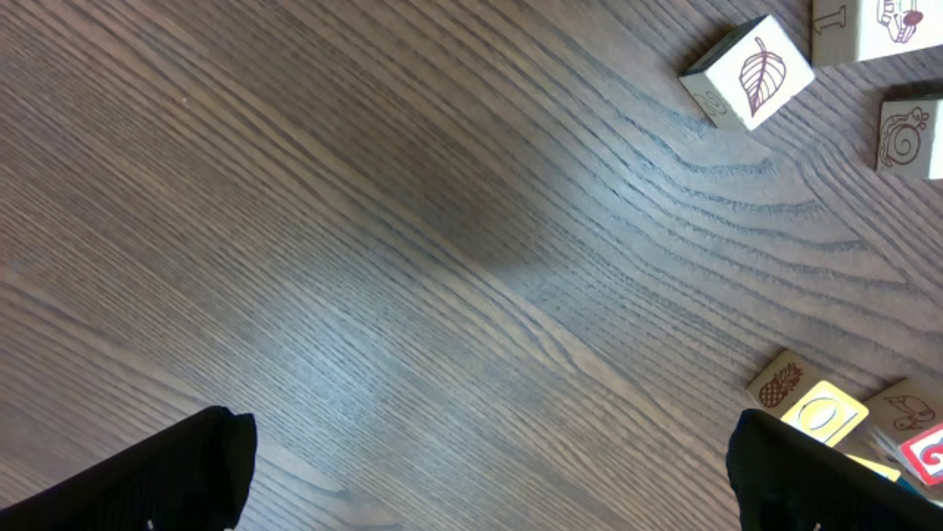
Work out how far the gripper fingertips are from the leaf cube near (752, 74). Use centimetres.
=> 17.0 cm.
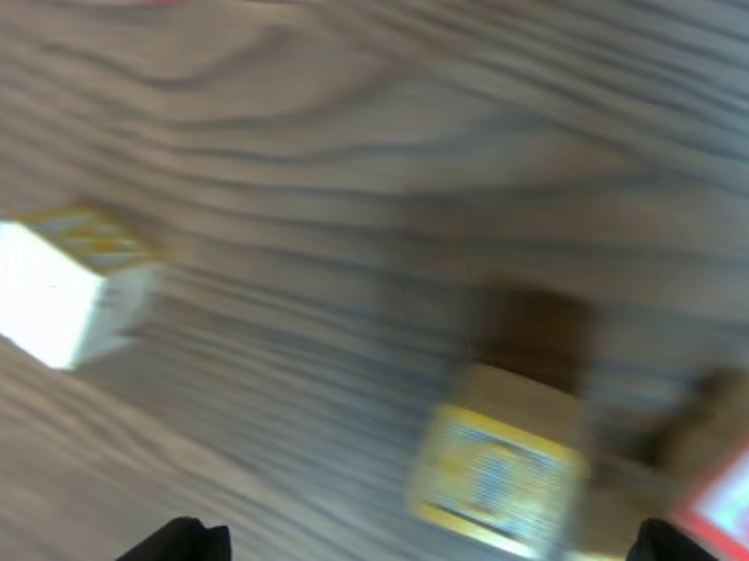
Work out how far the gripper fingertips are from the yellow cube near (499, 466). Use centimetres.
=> 4.9 cm.
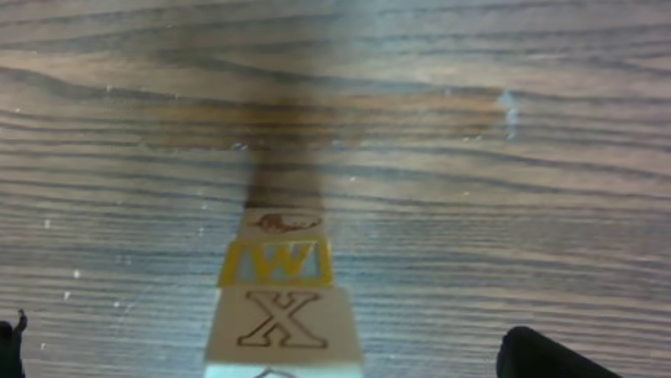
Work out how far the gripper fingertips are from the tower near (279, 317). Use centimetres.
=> 0.9 cm.
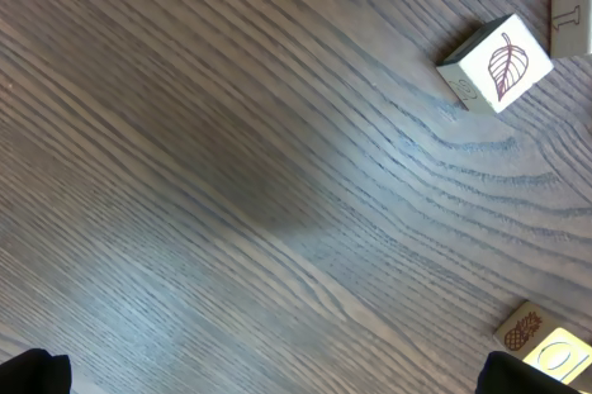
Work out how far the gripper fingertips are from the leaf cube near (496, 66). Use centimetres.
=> 16.9 cm.
